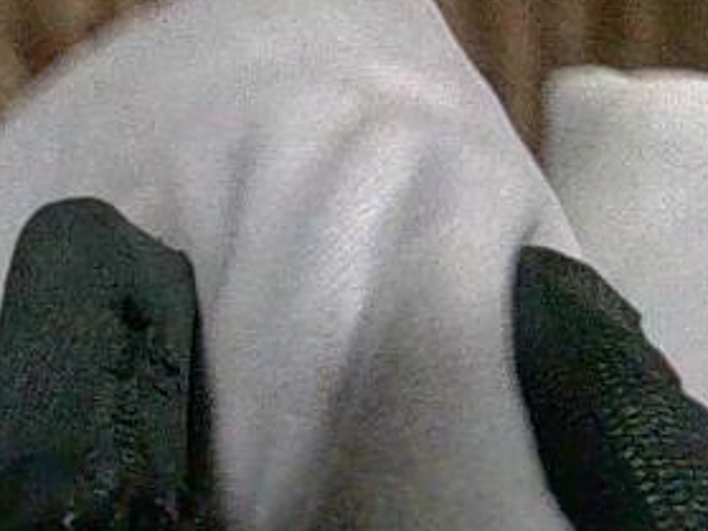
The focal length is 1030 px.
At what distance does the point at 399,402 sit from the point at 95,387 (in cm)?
2.0

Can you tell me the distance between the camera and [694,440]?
0.227 ft

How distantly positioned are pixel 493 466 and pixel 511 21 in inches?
14.75

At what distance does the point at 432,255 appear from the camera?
7.5 centimetres

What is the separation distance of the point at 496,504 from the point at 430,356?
0.010m

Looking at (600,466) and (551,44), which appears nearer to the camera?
(600,466)

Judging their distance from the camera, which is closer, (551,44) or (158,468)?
(158,468)

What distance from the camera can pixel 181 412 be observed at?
65 millimetres

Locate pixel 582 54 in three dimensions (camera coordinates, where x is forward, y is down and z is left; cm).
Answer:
(42.7, -8.6, -9.2)

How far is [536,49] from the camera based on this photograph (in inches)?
16.74

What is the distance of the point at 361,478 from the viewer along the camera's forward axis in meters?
0.070

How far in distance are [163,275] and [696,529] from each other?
0.121 ft

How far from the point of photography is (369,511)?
6.9cm

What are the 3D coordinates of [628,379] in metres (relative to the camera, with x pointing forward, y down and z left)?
(0.071, 0.007, -0.018)

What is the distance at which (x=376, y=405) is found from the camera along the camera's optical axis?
0.233ft

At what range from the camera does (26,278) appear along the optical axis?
0.234ft

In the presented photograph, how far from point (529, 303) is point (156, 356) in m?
0.026

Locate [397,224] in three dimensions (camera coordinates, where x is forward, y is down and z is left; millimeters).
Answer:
(77, -3, -3)

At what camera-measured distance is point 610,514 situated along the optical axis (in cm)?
6.6
